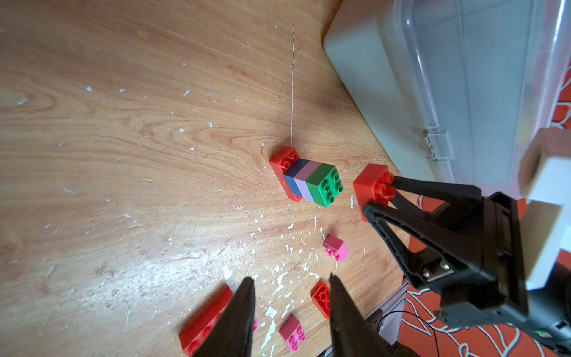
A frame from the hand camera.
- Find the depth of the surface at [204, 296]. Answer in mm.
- The depth is 222 millimeters.
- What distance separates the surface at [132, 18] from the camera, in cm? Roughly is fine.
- Looks like 15 centimeters.
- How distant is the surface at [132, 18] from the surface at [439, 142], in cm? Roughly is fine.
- Looks like 38 centimeters.
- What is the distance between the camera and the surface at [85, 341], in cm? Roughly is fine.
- I'd say 16 centimeters.
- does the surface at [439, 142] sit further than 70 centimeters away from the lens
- Nope.
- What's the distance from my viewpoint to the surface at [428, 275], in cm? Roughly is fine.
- It's roughly 17 centimeters from the lens.
